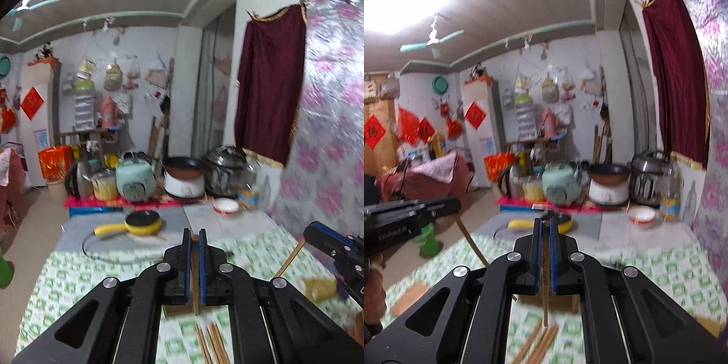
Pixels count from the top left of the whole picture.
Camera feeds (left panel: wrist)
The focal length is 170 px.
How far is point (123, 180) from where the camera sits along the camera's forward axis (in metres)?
0.828

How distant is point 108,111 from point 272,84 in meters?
1.675

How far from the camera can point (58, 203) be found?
1577 millimetres

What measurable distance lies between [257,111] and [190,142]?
145.5 cm

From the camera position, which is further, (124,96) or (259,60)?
(124,96)

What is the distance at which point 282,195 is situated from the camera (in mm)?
725

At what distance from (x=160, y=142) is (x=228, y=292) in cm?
235.8

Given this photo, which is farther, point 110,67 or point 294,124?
point 110,67

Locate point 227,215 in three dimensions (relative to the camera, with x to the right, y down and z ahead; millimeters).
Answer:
(202, 148, 744)

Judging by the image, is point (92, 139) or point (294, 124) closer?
point (294, 124)

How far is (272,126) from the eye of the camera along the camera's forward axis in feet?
2.505

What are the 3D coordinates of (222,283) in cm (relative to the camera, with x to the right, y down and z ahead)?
(1.8, 4.8, 7.0)

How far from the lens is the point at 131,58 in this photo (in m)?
1.783

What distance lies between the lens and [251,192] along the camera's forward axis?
0.793 metres

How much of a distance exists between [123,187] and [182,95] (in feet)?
5.434

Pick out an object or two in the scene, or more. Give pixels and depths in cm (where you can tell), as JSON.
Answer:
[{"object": "single chopstick", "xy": [195, 280]}, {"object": "mint rice cooker", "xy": [135, 179], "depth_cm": 81.9}, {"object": "white pot", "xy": [184, 187], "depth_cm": 88.7}, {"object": "yellow pan", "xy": [141, 224], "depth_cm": 65.7}, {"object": "counter", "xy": [82, 280], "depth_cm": 39.2}, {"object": "white bowl", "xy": [225, 206], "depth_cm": 77.9}]

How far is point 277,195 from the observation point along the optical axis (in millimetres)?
758

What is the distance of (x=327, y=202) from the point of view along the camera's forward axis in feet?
1.593
